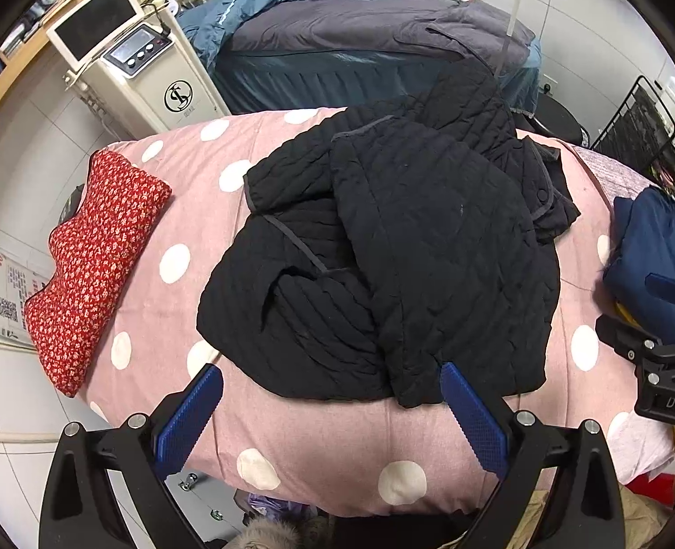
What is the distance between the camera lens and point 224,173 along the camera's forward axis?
44.4 cm

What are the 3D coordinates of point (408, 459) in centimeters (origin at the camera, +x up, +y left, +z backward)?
(-21.5, -8.5, -25.6)

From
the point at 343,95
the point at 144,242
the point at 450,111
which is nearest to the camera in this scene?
the point at 450,111

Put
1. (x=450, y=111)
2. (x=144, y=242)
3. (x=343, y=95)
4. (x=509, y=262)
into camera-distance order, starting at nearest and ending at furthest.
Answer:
(x=509, y=262) < (x=450, y=111) < (x=144, y=242) < (x=343, y=95)

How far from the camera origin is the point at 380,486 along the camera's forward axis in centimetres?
24.8

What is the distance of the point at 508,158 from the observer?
30.0 centimetres

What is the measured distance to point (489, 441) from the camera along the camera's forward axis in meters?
0.07

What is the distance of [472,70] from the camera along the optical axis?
0.30 m

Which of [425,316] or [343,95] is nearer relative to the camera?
[425,316]

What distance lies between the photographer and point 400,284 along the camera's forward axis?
0.731 ft

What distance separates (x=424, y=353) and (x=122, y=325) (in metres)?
0.49

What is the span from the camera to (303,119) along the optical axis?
469 mm

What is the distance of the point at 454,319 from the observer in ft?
0.74

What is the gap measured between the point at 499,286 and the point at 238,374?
32.2cm

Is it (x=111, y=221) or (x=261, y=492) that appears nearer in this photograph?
(x=261, y=492)

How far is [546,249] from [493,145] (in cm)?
17.4

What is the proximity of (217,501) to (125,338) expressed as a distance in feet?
2.54

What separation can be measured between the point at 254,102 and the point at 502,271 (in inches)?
55.76

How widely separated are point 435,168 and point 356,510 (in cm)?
41.6

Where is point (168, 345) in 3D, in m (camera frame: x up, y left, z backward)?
(-0.107, 0.260, -0.349)

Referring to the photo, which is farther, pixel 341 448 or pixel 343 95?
pixel 343 95

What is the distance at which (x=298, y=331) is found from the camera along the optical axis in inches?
10.87

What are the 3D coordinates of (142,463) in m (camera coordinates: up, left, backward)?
(-0.052, 0.054, -0.046)
